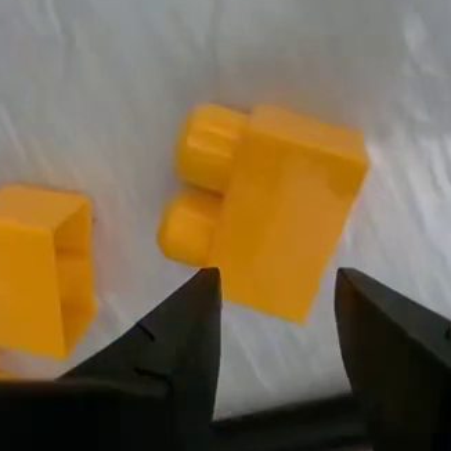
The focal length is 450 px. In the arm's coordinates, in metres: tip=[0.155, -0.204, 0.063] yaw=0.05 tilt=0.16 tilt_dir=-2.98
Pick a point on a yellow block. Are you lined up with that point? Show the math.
Yellow block: pixel (275, 166)
Going straight down, the gripper lands at: (283, 224)
Gap right in the image ~ -0.003 m
Gap up in the image ~ 0.020 m
Image right, in the arm's axes = (cos(yaw), sin(yaw)) = (cos(0.05), sin(0.05)) = (0.999, 0.050)
Image up, in the arm's axes = (-sin(yaw), cos(yaw)) = (-0.050, 0.999)
Move = gap right * image right + gap up * image up = -0.003 * (0.999, 0.050) + 0.020 * (-0.050, 0.999) = (-0.004, 0.020) m
Target = tip + move = (0.155, -0.204) + (-0.004, 0.020) = (0.151, -0.184) m
Distance to move = sqrt((-0.004)**2 + 0.020**2) = 0.02040 m
Lined up (within 0.02 m)? 0.02040 >= 0.02, so no
